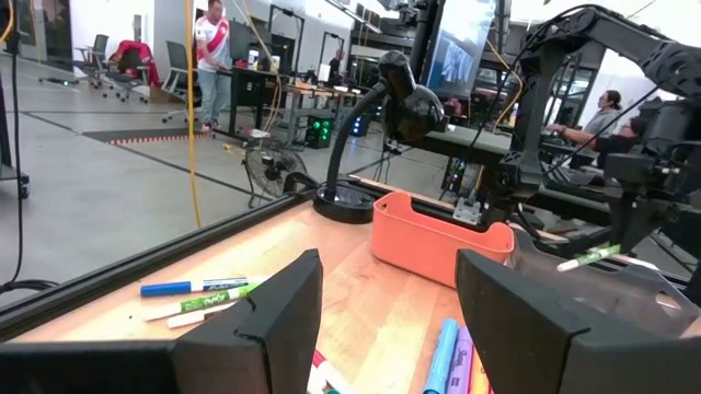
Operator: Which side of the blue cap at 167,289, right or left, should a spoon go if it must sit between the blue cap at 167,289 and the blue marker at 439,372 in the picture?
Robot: right
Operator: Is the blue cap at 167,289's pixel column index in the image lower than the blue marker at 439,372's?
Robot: yes
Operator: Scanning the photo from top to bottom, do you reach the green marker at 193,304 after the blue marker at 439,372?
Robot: no
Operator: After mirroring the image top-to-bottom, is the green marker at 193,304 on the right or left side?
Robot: left
